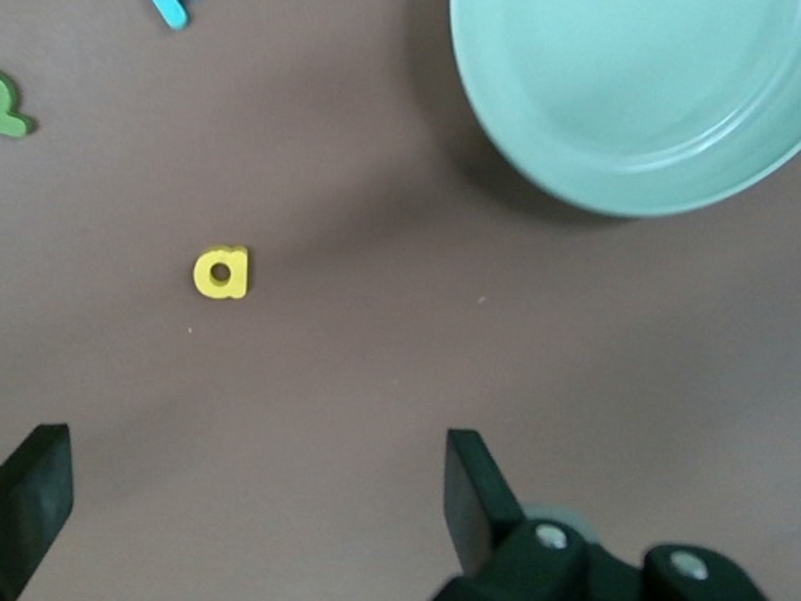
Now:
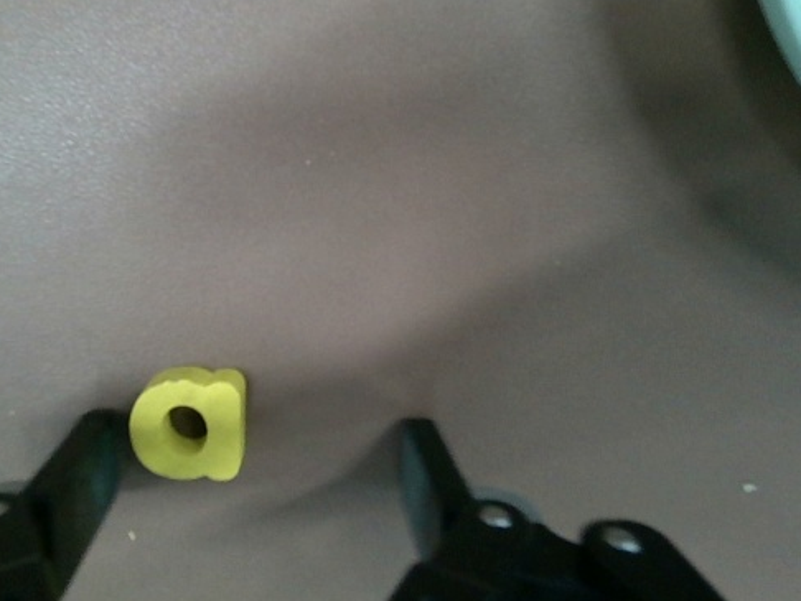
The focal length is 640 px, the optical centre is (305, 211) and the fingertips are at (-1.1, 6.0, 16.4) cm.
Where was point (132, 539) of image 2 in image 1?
[190, 332]
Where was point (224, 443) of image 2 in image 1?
[238, 280]
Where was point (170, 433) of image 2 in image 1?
[213, 276]
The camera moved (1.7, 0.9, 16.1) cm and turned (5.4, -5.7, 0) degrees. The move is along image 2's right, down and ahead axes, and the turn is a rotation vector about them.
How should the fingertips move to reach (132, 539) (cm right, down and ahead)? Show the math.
Same point in image 1: (190, 332)
Lens distortion: small
Corrected for the turn = (190, 332) rotated by (-5.4, 5.7, 0) degrees = (253, 394)
Disparity in y = 394 - 539 = -145 px
Pixels from centre = 394 - 211 = 183 px
Depth = (focal length * move down - pixels from centre * move ahead) / disparity = (640 * 0.9 - 183 * 16.1) / (-145) = (576 - 2946.3) / (-145) = -2370.3 / (-145) = 16.3 cm
Right of the camera = (x - centre x) * depth / focal length = (132 - 305) * 16.3 / 640 = -4.4 cm
Down from the camera = (y - centre y) * depth / focal length = (539 - 211) * 16.3 / 640 = 8.4 cm
From the fingertips = (right, down, depth) - fingertips = (-4.4, 8.4, 16.3) - (-1.1, 6.0, 16.4) = (-3.3, 2.4, -0.1) cm
Is that point where the fingertips would close? no
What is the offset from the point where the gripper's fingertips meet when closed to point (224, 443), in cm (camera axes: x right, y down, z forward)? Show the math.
Same point in image 1: (238, 280)
Lens distortion: small
Corrected for the turn = (238, 280) rotated by (-5.4, 5.7, 0) degrees = (301, 341)
Disparity in y = 341 - 443 = -102 px
Pixels from centre = 341 - 211 = 130 px
Depth = (focal length * move down - pixels from centre * move ahead) / disparity = (640 * 0.9 - 130 * 16.1) / (-102) = (576 - 2093) / (-102) = -1517 / (-102) = 14.9 cm
Right of the camera = (x - centre x) * depth / focal length = (224 - 305) * 14.9 / 640 = -1.9 cm
Down from the camera = (y - centre y) * depth / focal length = (443 - 211) * 14.9 / 640 = 5.4 cm
From the fingertips = (right, down, depth) - fingertips = (-1.9, 5.4, 14.9) - (-1.1, 6.0, 16.4) = (-0.8, -0.6, -1.5) cm
Is that point where the fingertips would close? yes
